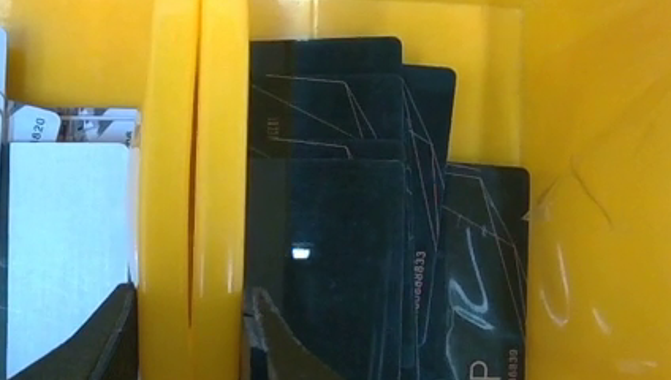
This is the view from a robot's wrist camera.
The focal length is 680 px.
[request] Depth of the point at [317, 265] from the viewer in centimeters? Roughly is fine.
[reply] roughly 19 centimetres
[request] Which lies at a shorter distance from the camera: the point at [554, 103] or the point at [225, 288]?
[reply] the point at [225, 288]
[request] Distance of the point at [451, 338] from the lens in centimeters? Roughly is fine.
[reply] roughly 22 centimetres
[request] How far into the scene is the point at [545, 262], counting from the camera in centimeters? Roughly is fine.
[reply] roughly 23 centimetres
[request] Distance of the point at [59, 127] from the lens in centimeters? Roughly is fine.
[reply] roughly 19 centimetres
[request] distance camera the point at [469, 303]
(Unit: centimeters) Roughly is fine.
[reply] roughly 22 centimetres
